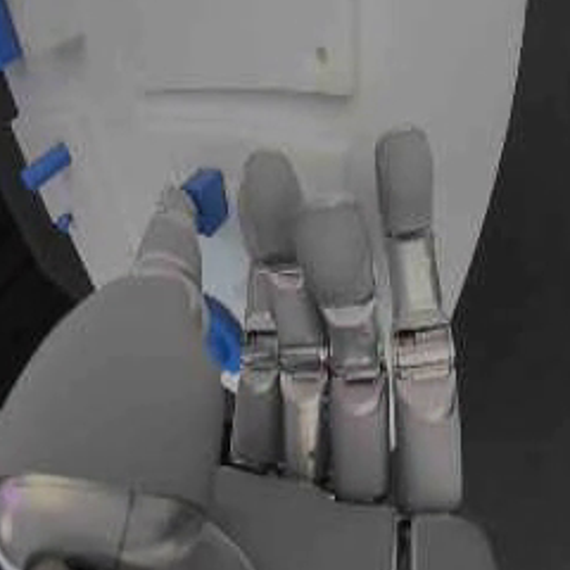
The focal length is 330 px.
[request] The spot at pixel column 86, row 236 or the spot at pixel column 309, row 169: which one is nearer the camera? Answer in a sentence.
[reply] The spot at pixel column 309, row 169 is closer to the camera.
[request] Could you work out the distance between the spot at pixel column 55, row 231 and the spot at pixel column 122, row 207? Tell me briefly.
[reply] approx 24.3 cm
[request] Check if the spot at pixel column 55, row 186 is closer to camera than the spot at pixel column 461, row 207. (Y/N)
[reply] N
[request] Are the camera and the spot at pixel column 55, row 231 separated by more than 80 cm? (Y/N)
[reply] N
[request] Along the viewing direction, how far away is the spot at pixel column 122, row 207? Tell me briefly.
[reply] Approximately 22.2 cm.
